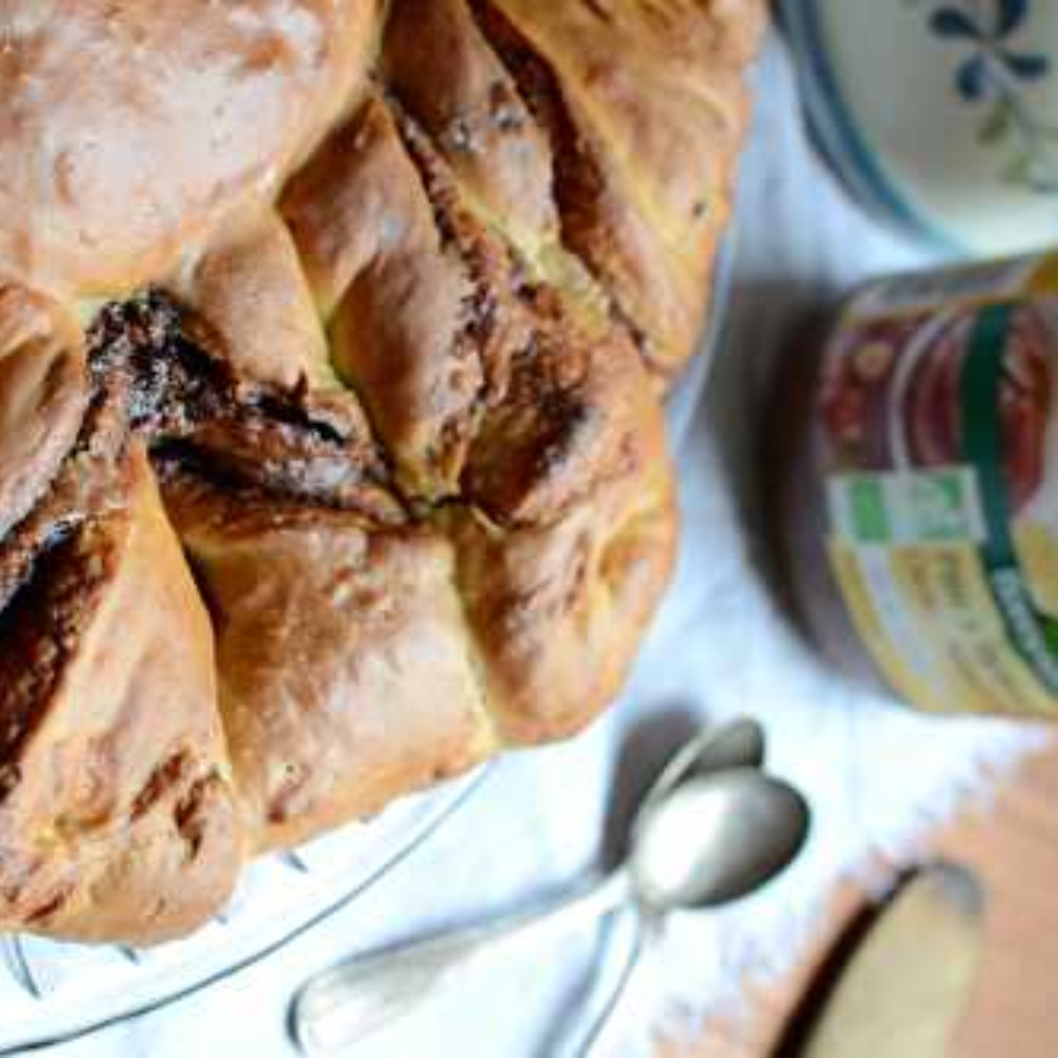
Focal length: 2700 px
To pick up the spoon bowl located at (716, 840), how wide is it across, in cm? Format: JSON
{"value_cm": 3.1}

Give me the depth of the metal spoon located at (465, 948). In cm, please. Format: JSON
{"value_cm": 64.2}

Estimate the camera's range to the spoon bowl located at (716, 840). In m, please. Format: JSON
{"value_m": 0.679}

